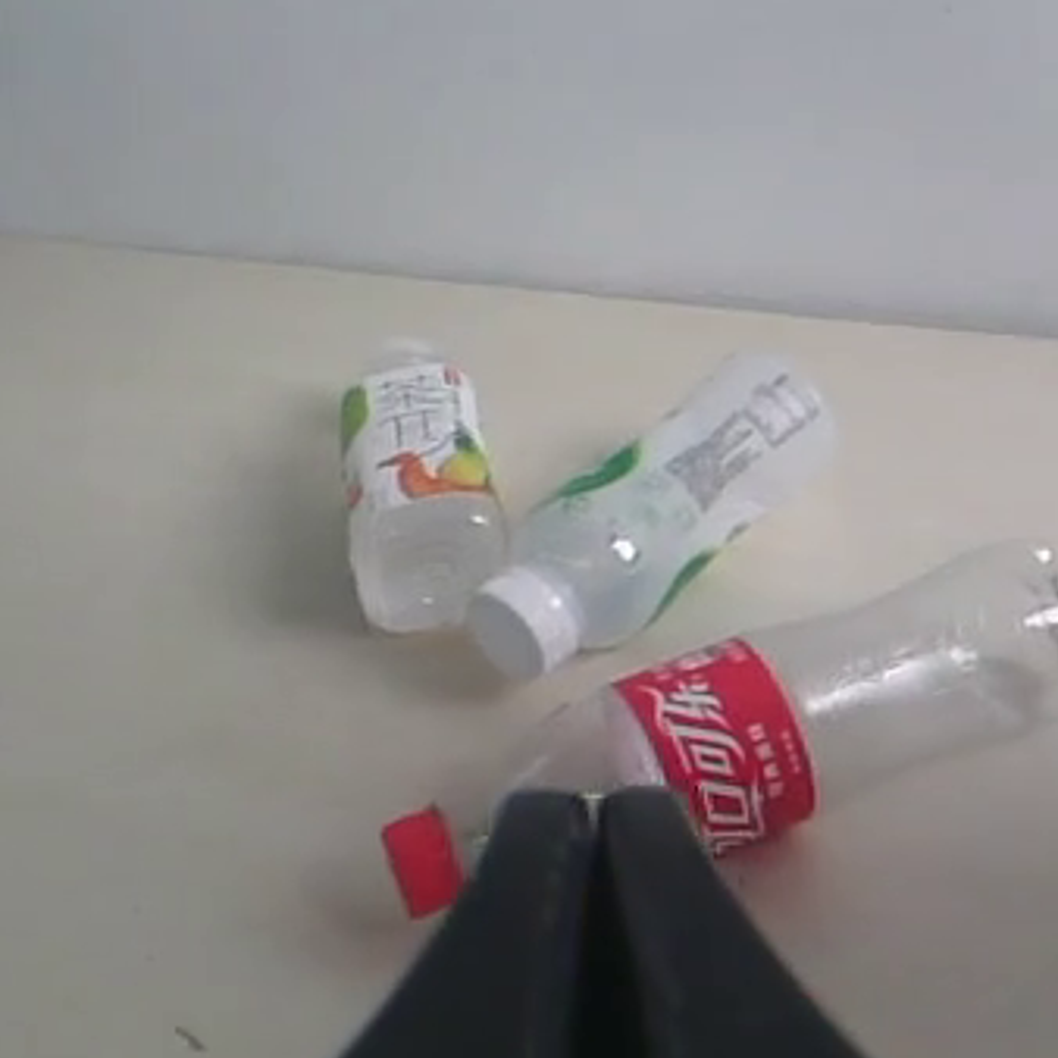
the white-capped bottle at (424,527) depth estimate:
23 inches
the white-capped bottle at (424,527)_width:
2 inches
